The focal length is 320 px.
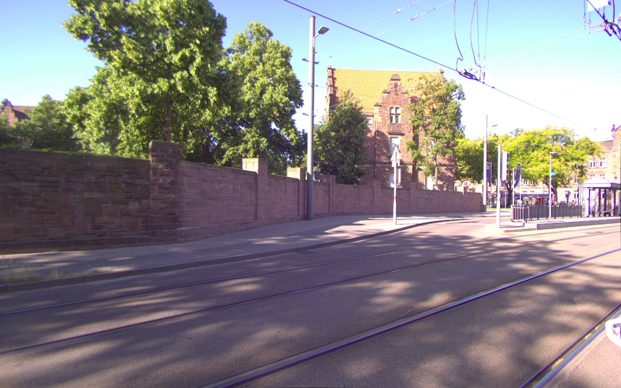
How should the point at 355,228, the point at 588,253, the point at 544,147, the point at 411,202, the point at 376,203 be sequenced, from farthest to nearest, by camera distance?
1. the point at 544,147
2. the point at 411,202
3. the point at 376,203
4. the point at 355,228
5. the point at 588,253

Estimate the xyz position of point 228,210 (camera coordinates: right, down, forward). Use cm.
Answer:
(-300, 48, 1133)

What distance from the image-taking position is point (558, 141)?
47070 millimetres

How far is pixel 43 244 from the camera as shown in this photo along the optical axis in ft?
24.6

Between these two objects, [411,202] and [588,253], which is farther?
[411,202]

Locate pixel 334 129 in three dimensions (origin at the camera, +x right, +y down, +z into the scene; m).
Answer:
(1.80, -5.32, 26.41)

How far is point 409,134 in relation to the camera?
43488mm

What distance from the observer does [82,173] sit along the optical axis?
800cm

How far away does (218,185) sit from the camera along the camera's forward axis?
427 inches

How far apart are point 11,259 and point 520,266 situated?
1075cm

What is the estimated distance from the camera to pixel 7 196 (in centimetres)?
723

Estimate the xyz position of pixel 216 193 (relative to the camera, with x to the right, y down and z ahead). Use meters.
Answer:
(-3.26, -0.08, 10.75)

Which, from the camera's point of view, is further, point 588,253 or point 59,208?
point 588,253

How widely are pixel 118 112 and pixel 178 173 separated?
8.27 metres

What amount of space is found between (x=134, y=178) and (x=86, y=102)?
33.6 feet

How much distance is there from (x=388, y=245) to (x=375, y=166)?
3451 cm

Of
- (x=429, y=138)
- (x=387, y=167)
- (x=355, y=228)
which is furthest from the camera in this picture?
(x=387, y=167)

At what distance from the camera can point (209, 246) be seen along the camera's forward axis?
837 cm

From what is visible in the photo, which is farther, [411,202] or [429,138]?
[429,138]

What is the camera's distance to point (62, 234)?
7.69m

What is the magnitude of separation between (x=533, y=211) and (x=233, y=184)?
20.7 m

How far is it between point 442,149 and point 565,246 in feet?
97.2

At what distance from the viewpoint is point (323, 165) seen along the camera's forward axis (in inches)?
1049
